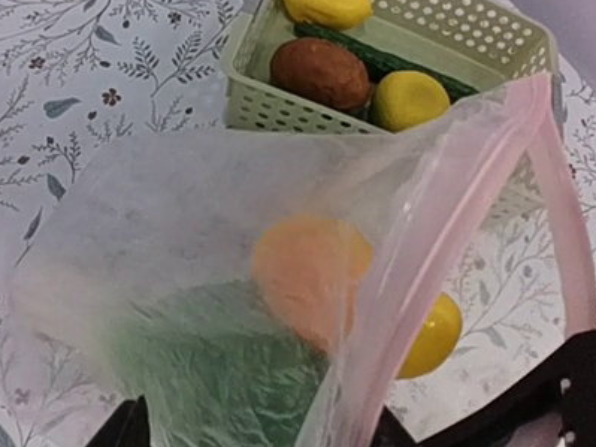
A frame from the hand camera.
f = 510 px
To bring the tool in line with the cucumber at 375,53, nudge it right.
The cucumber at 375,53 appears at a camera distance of 0.46 m.
